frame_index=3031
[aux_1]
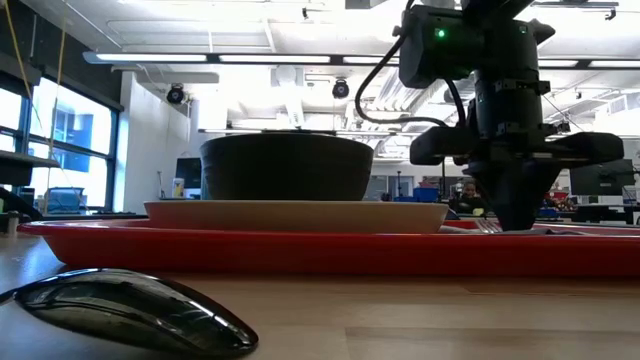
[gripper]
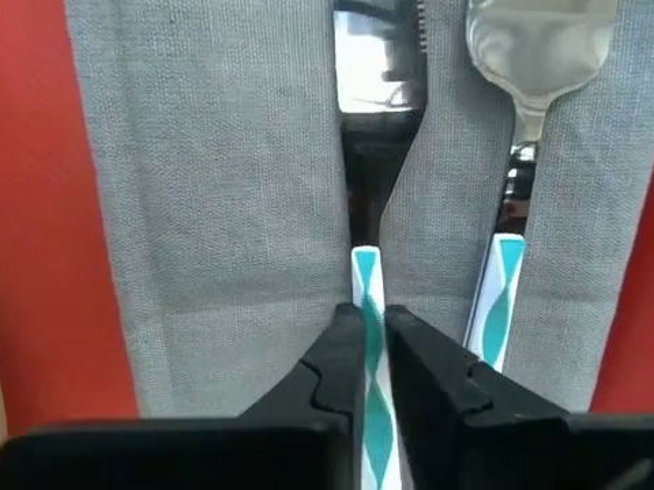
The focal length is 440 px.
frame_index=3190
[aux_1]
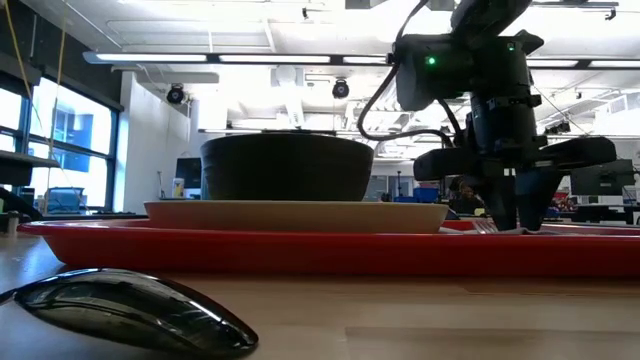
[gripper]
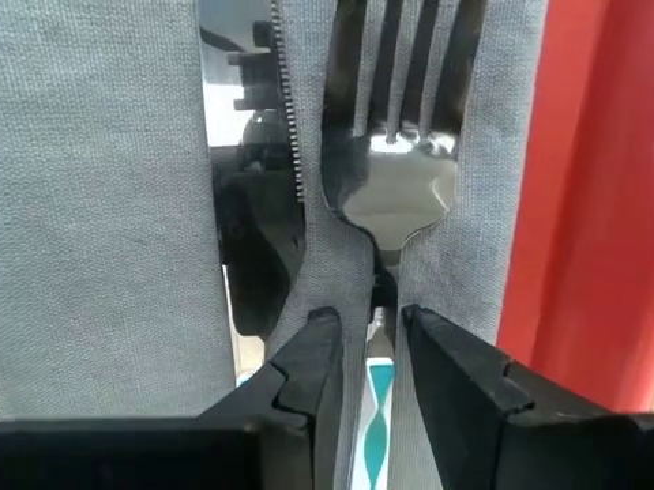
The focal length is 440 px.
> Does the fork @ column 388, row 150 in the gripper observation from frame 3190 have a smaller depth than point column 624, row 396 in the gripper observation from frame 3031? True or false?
true
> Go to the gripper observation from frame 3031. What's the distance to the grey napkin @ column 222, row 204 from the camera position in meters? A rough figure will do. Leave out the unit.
0.10
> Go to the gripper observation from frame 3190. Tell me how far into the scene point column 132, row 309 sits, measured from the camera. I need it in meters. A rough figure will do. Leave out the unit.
0.10
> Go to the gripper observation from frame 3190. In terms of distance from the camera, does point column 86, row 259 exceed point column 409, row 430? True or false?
false
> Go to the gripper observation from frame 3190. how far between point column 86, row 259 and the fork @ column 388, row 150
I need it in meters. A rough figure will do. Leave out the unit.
0.07
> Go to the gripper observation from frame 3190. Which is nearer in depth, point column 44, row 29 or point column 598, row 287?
point column 44, row 29
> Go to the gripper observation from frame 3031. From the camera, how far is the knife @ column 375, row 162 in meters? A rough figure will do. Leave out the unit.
0.10
